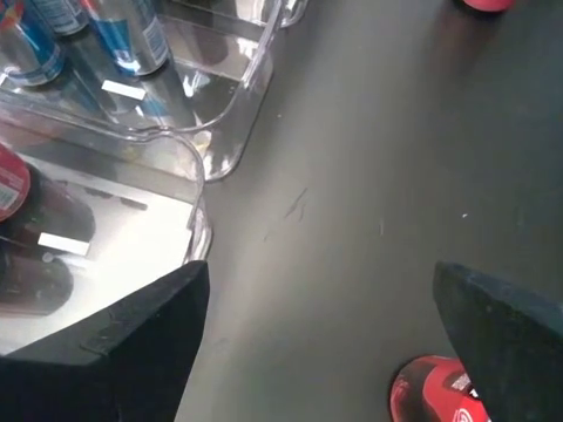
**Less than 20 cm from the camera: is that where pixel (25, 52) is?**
no

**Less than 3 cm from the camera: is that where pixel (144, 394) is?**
no

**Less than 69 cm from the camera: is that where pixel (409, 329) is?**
yes

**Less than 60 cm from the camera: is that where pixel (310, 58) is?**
yes

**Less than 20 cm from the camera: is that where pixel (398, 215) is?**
no

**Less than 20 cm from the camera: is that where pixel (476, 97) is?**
no

